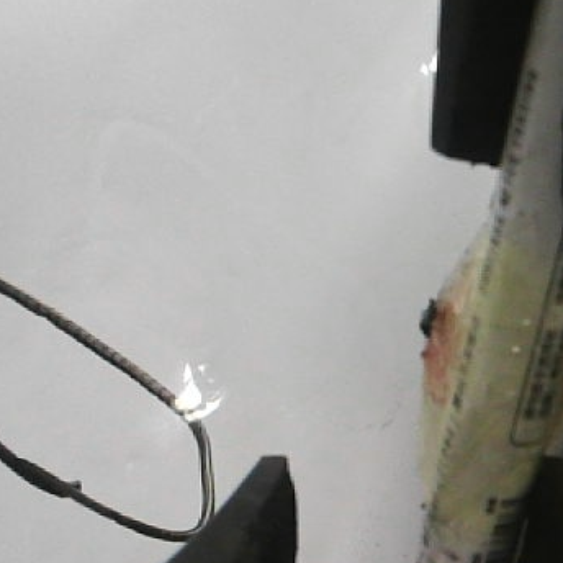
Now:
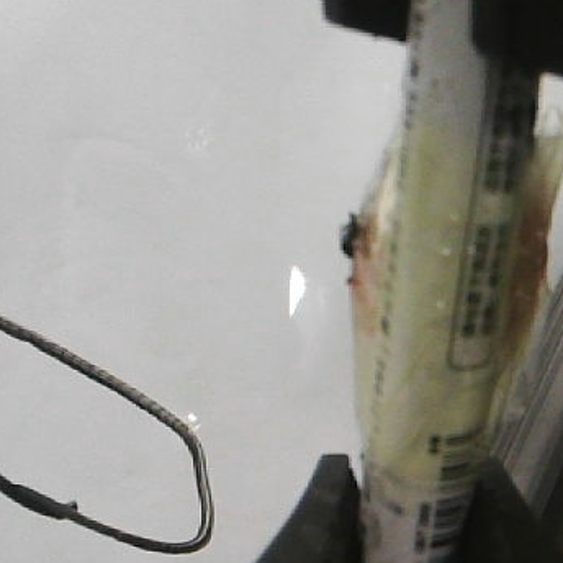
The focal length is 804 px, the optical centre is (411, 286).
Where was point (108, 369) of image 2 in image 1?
[122, 351]
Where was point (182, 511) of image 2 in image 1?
[183, 499]
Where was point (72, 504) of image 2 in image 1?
[76, 484]
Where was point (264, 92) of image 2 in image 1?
[297, 89]
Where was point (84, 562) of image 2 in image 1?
[82, 542]
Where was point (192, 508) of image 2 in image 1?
[193, 497]
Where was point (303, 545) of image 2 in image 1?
on the gripper
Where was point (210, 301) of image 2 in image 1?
[227, 292]
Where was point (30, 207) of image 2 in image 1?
[57, 182]
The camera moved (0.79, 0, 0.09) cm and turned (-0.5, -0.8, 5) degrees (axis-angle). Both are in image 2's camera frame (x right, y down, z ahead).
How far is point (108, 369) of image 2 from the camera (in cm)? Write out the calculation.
Same point in image 1: (122, 351)
Lens distortion: small
Corrected for the turn = (122, 351) rotated by (0.5, 0.8, -5) degrees = (141, 368)
Shift in x = 141 - 108 = 33 px
Pixels from centre = 141 - 411 = -270 px
Depth = (focal length * move right - pixels from centre * move ahead) / shift = (804 * 0.79 - (-270) * 0.09) / 33 = (635.16 - (-24.3)) / 33 = 659.46 / 33 = 20.0 cm
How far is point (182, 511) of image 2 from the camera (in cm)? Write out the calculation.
Same point in image 1: (183, 499)
Lens distortion: small
Corrected for the turn = (183, 499) rotated by (0.5, 0.8, -5) degrees = (215, 509)
Shift in x = 215 - 182 = 33 px
Pixels from centre = 215 - 411 = -196 px
Depth = (focal length * move right - pixels from centre * move ahead) / shift = (804 * 0.79 - (-196) * 0.09) / 33 = (635.16 - (-17.64)) / 33 = 652.8 / 33 = 19.8 cm
